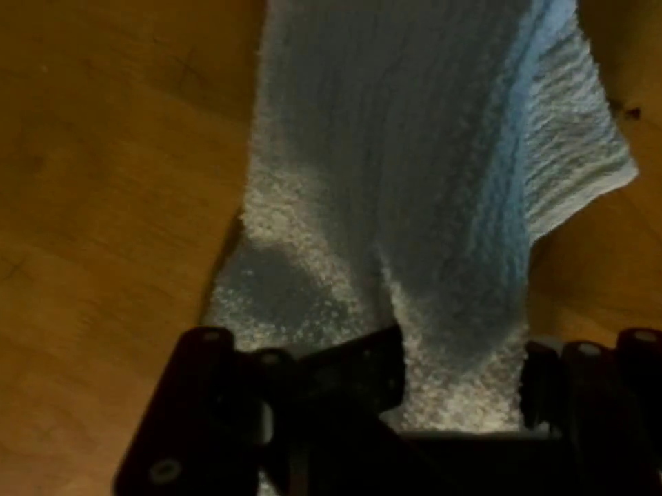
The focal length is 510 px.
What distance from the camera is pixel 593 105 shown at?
177mm

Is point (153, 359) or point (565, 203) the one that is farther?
point (153, 359)

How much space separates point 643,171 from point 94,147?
0.21m

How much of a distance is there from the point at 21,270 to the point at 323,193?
0.13 m

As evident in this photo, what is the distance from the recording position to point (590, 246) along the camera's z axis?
0.673 ft

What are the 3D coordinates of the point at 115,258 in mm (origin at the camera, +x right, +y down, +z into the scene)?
(-86, 4, 201)

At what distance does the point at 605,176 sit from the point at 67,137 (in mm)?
199

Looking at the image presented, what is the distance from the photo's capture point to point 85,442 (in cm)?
22.1

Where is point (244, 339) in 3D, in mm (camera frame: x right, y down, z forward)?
(-35, 37, 201)

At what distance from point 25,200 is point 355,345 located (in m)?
0.15

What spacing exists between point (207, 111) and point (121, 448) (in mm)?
152

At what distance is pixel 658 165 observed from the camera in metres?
0.20

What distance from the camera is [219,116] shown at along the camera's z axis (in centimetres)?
18.9

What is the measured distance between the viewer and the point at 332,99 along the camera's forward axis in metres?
0.18

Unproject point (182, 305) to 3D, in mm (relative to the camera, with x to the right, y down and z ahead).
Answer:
(-61, 24, 207)

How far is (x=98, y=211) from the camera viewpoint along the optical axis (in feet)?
0.64

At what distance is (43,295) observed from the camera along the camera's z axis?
0.20m

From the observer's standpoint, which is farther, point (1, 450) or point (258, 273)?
point (1, 450)

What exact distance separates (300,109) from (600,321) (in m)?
0.15

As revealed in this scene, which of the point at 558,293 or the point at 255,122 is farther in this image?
the point at 558,293

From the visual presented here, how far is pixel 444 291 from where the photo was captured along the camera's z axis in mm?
146
